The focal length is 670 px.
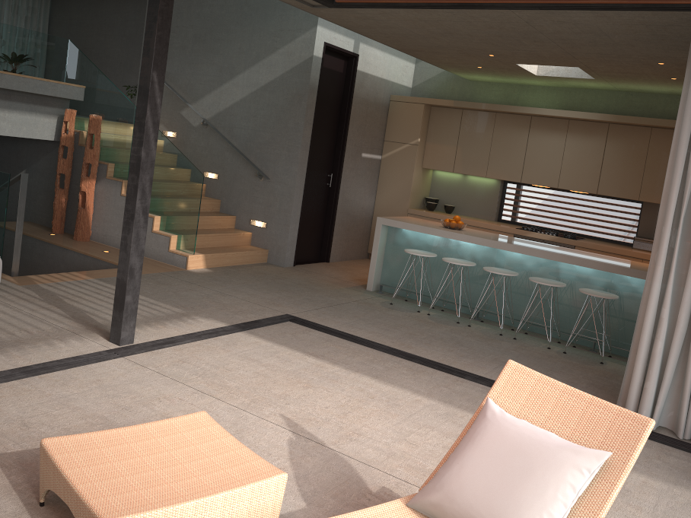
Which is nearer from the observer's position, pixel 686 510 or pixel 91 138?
pixel 686 510

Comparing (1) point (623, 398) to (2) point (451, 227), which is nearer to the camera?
(1) point (623, 398)

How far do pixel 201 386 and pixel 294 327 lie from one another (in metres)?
1.78

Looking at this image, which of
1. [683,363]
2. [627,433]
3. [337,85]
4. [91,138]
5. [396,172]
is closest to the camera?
[627,433]

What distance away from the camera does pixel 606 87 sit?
869 cm

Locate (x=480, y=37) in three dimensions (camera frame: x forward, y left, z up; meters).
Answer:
(6.63, -1.36, 2.23)

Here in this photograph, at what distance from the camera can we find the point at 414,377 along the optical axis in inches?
207

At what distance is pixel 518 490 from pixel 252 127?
7.29 metres

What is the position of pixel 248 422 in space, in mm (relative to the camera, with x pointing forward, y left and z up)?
(4026, 567, -953)

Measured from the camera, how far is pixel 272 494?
2.84 m

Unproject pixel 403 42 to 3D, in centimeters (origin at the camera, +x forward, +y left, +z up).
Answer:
(755, -67, 249)

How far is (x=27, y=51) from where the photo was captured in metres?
8.22

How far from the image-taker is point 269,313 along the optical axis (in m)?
6.44

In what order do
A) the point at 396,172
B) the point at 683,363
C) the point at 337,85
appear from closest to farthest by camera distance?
the point at 683,363 → the point at 337,85 → the point at 396,172

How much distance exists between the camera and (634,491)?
3842 mm

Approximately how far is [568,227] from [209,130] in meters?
5.30

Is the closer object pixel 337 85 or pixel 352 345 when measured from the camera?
pixel 352 345

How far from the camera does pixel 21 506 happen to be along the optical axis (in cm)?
290

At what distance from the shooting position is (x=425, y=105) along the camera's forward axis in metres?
9.87

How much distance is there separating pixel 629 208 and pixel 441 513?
752cm

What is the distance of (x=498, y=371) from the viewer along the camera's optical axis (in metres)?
5.65

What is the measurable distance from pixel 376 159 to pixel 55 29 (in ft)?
32.9

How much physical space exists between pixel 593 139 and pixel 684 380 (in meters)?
4.83
